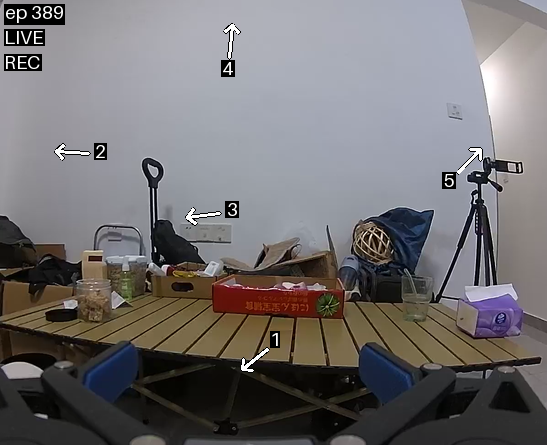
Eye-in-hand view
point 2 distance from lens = 170 cm
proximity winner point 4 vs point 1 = Point 1
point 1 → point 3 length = 118 cm
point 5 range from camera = 154 cm
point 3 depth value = 164 cm
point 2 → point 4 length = 124 cm
